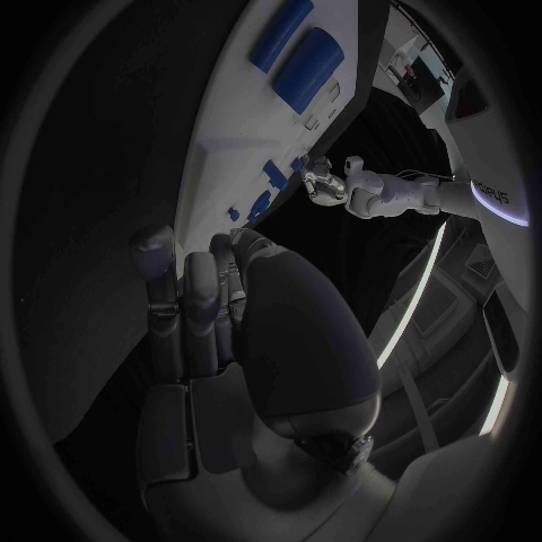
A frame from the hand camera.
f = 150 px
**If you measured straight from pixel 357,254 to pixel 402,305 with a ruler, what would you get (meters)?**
2.380

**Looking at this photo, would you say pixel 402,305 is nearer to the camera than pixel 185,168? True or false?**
false

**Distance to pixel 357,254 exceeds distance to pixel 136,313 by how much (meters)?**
0.709

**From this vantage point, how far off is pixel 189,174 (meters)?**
0.101

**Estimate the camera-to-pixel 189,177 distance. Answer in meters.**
0.103

